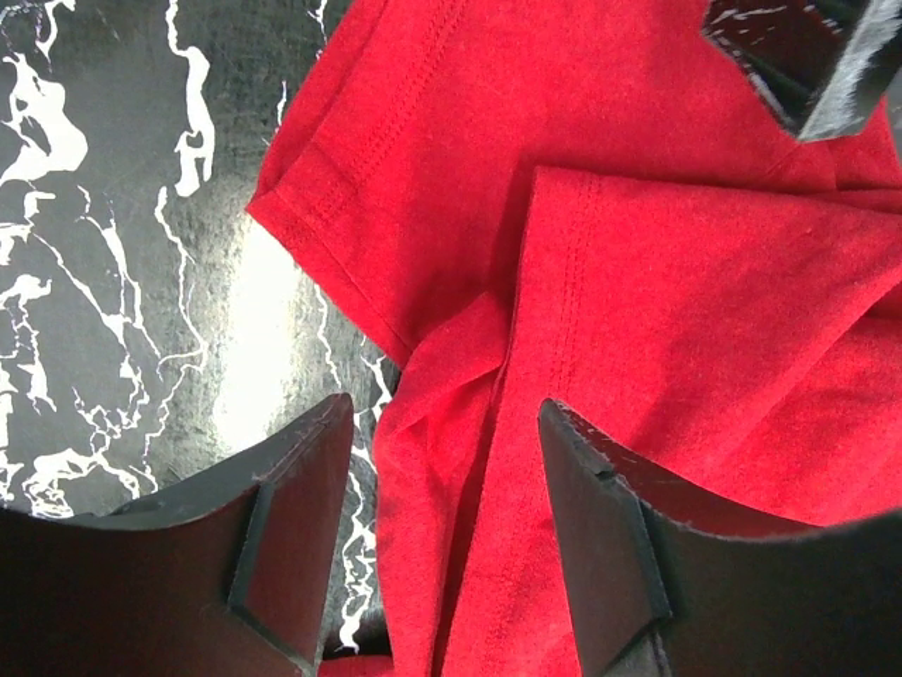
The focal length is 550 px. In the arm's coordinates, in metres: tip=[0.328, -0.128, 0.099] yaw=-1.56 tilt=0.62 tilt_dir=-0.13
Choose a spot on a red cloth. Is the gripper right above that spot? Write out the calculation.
Red cloth: at (512, 182)
Going straight down, the gripper lands at: (433, 359)
Gap right in the picture ≈ 0.032 m
Gap up in the picture ≈ 0.064 m
Picture right, in the arm's axes = (cos(yaw), sin(yaw)) = (cos(-1.56), sin(-1.56)) = (0.011, -1.000)
Picture up, in the arm's axes = (-sin(yaw), cos(yaw)) = (1.000, 0.011)
Move = gap right * picture right + gap up * picture up = 0.032 * (0.011, -1.000) + 0.064 * (1.000, 0.011) = (0.064, -0.031) m
Target = tip + move = (0.328, -0.128) + (0.064, -0.031) = (0.392, -0.159) m
Length of the move = sqrt(0.064^2 + (-0.031)^2) = 0.071 m
Lined up (within 0.02 m)? 0.071 >= 0.02, so no
